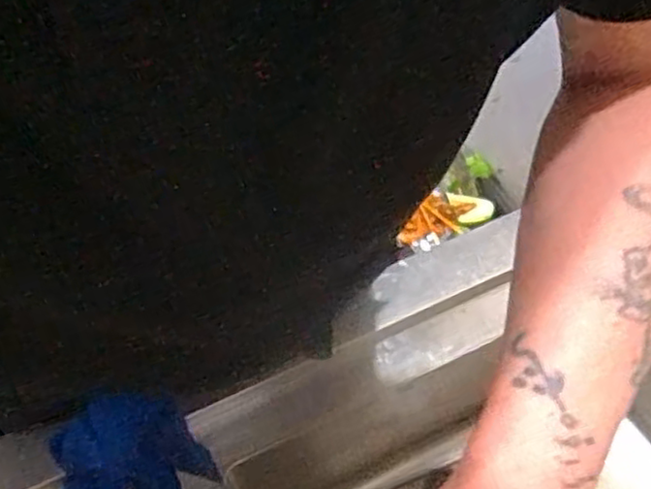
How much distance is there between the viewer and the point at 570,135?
13.71 inches

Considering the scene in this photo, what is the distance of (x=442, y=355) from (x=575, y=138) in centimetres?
33.7

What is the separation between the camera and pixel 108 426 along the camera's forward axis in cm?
54.9

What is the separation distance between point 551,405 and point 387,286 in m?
0.36

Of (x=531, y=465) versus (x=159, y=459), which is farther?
(x=159, y=459)

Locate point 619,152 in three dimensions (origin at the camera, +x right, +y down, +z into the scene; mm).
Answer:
(131, -39, 321)

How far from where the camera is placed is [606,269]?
0.31m

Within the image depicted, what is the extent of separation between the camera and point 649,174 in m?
0.31

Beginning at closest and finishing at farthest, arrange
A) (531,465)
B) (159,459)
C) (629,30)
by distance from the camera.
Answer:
(531,465), (629,30), (159,459)

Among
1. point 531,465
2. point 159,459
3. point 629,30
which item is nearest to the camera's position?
point 531,465

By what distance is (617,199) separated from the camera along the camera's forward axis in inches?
12.46

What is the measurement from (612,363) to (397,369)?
13.35 inches

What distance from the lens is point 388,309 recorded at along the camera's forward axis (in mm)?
655

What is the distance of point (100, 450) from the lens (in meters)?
0.54

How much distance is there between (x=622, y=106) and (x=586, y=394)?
131mm

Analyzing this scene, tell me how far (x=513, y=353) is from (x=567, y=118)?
12.1 centimetres

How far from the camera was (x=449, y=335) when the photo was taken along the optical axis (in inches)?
25.80

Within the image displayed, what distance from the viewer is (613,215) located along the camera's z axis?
316 millimetres

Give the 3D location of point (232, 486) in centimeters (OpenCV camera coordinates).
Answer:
(-8.1, 21.0, 56.5)

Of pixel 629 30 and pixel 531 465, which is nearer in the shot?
pixel 531 465

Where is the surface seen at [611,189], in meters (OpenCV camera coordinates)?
(0.127, -0.023, 0.317)

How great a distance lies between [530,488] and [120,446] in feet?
1.20
